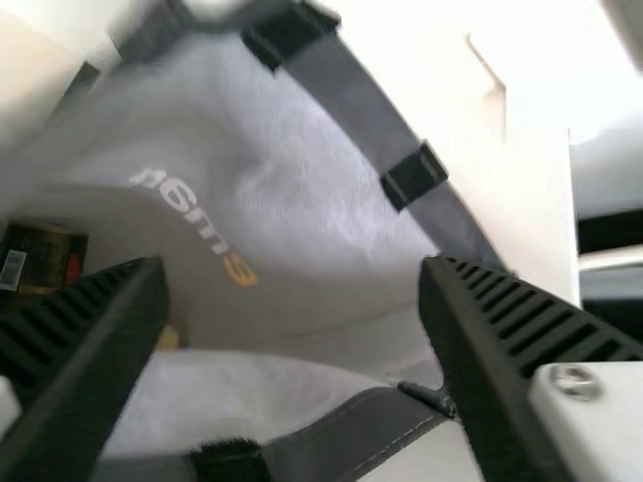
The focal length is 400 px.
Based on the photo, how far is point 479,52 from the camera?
0.35 m

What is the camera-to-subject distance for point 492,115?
1.247 feet

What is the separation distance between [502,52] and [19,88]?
493 mm

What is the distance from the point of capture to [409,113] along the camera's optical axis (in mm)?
430

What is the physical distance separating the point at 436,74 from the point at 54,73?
424mm

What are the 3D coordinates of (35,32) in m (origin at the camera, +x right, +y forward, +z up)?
(-0.325, 0.443, 0.236)

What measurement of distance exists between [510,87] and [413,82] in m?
0.09

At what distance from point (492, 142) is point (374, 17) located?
0.515 feet

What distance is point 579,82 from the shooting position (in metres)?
0.34

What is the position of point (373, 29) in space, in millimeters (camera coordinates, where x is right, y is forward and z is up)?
(47, 358, 193)

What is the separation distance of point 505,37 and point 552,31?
34mm

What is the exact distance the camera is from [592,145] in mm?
406

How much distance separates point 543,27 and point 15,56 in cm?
52.4

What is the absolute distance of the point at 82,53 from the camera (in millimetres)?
461

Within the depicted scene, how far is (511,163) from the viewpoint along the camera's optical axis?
357mm

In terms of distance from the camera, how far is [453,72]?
0.38m

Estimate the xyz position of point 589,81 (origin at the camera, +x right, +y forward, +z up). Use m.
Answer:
(0.233, 0.341, 0.139)

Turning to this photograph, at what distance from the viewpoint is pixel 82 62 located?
1.534 feet
